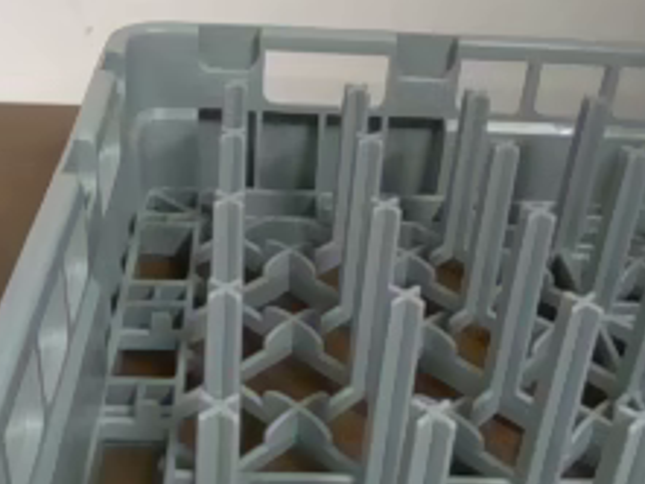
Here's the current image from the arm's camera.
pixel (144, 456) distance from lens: 32.8 centimetres
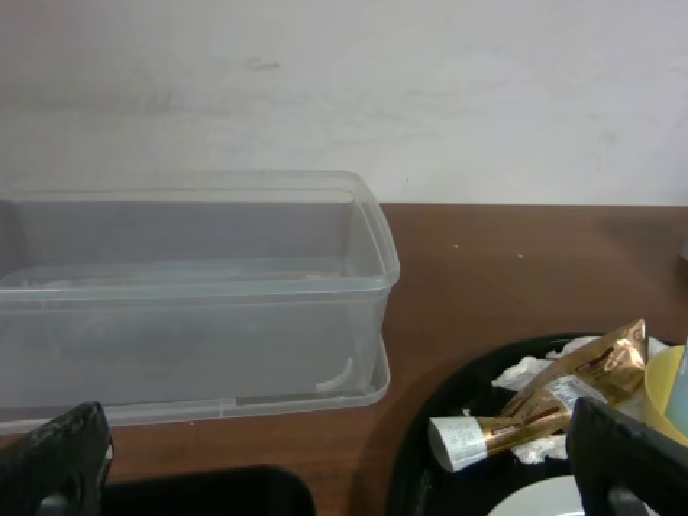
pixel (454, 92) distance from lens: 57.7 centimetres
